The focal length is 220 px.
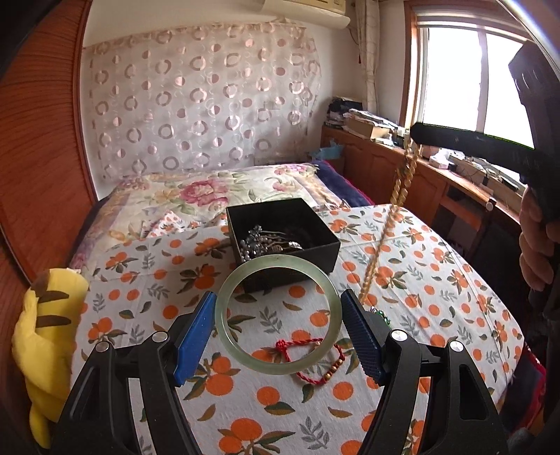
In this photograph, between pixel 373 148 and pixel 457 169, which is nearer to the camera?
pixel 457 169

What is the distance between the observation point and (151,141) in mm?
1596

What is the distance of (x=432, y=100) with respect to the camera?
1.28m

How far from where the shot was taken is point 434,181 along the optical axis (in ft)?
3.55

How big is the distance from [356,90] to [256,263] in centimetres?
252.1

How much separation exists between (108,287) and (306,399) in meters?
0.30

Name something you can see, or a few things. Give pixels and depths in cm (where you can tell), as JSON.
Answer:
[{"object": "wooden counter", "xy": [455, 181], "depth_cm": 93.9}, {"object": "red cord bracelet", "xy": [308, 353]}, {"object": "yellow plush toy", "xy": [46, 331]}, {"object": "pale green jade bangle", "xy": [228, 293]}, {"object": "necklace", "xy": [383, 238]}, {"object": "black box", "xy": [316, 231], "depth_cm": 31.5}]

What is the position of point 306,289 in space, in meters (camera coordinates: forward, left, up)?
(0.273, -0.035, -0.067)

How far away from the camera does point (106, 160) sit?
4.849 ft

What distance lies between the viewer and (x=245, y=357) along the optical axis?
0.320 feet

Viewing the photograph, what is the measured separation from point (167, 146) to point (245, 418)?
2119 millimetres

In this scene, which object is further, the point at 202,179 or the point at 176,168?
the point at 176,168

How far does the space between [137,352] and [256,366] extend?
0.195 feet

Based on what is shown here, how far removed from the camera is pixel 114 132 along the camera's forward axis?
1.37m

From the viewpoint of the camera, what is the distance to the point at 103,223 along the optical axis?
0.71 metres

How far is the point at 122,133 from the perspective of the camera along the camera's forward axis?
4.663ft

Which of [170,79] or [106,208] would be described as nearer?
[106,208]

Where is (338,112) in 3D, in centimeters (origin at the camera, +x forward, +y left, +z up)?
(188.5, -60.8, 128.8)
